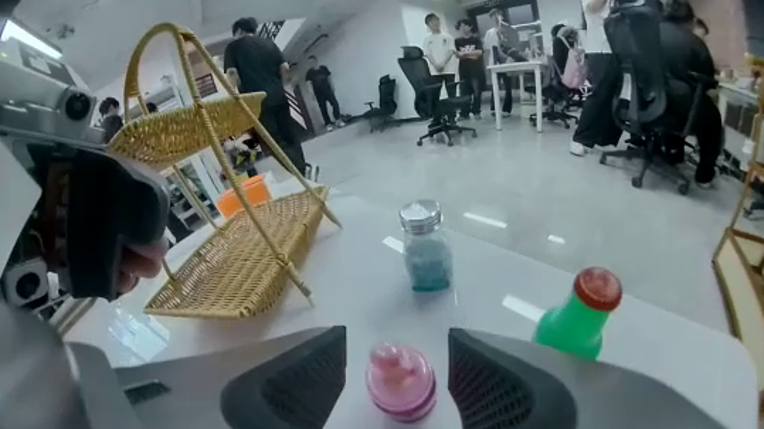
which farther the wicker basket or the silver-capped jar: The wicker basket
